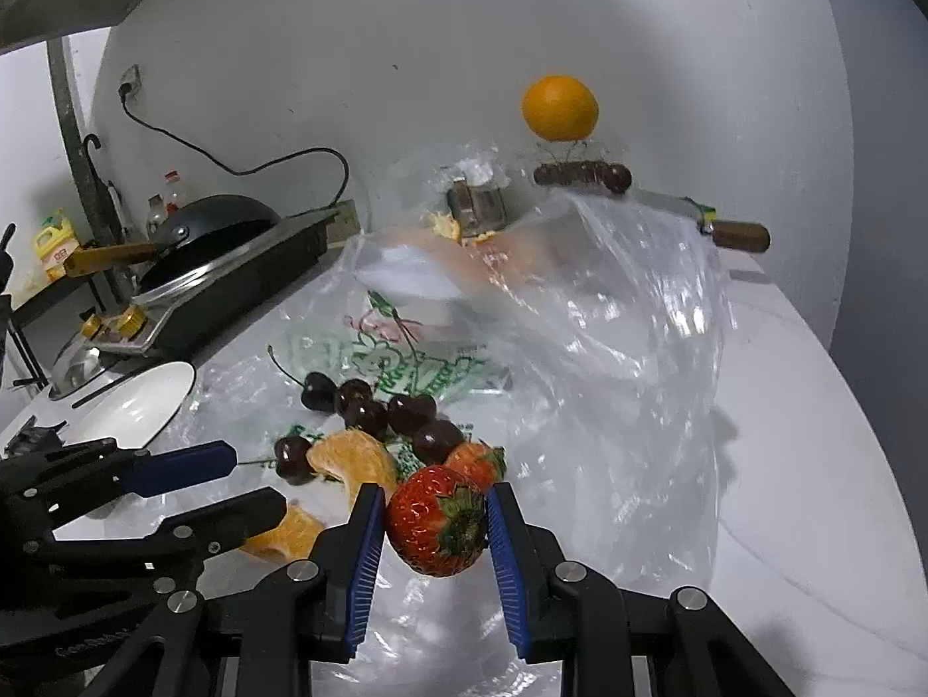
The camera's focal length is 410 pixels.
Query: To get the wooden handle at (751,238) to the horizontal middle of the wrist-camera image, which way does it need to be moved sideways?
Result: left
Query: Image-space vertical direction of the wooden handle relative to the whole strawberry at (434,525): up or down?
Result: up
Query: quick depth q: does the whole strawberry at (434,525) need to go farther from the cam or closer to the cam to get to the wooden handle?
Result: farther
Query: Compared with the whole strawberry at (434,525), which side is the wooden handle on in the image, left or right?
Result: right
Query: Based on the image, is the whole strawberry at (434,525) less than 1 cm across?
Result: No
